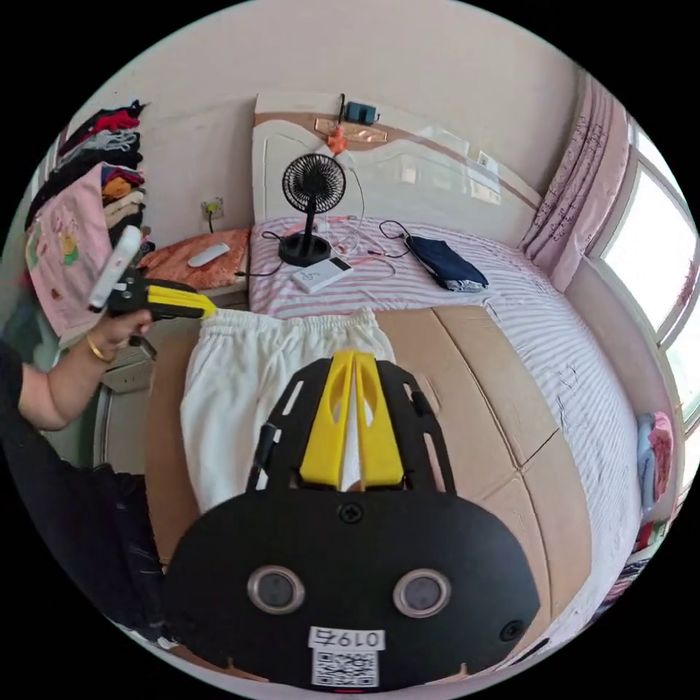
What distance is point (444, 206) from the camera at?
about 0.943 m
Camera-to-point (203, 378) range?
about 0.346 m
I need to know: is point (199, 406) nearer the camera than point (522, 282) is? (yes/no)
yes
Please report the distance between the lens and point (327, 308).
about 0.546 m
